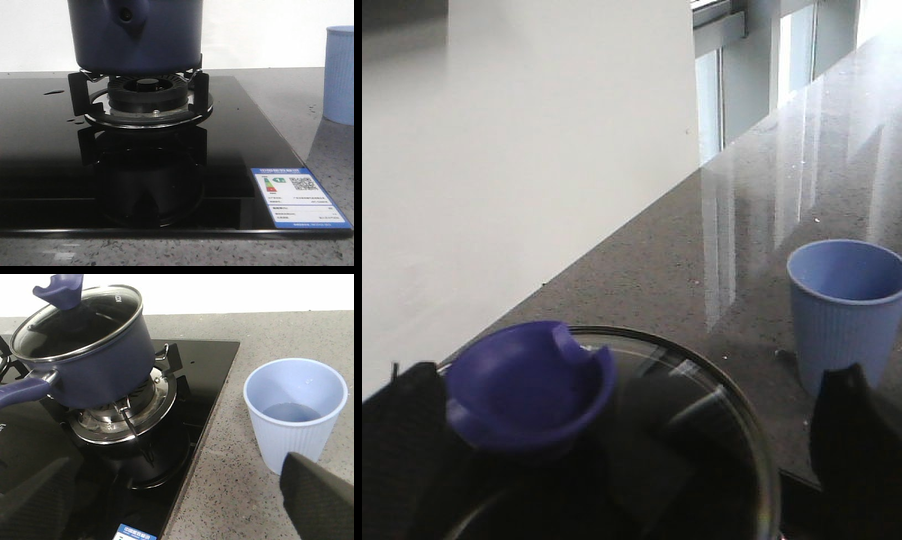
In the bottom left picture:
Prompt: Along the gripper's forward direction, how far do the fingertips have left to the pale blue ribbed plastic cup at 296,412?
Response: 165 millimeters

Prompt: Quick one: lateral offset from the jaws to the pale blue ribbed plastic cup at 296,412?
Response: 126 millimeters to the right

